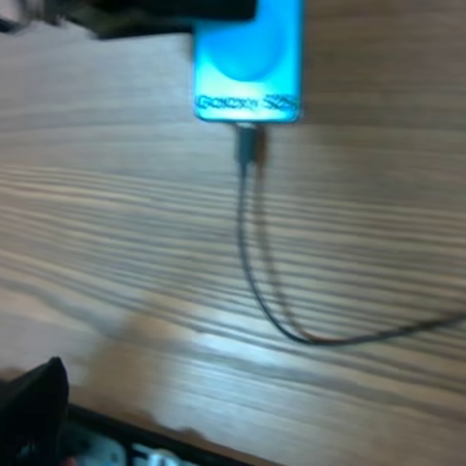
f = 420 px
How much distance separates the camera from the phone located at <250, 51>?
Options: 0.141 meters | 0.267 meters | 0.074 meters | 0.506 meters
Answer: 0.267 meters
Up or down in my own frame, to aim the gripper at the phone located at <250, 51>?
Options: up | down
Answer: up
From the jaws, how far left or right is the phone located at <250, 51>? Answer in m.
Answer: Left by 0.014 meters
